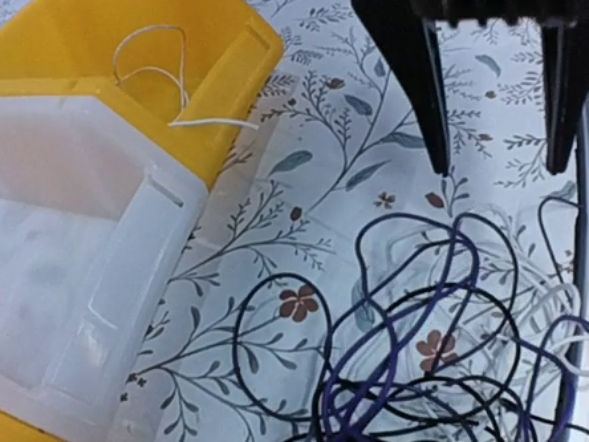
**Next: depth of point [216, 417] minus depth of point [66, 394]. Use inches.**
About 1.3 inches.

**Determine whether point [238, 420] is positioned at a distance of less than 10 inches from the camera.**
yes

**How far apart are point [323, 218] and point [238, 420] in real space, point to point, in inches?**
4.1 inches

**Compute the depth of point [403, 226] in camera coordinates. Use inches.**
Depth: 8.4 inches.

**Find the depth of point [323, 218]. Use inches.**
Estimated at 8.7 inches.

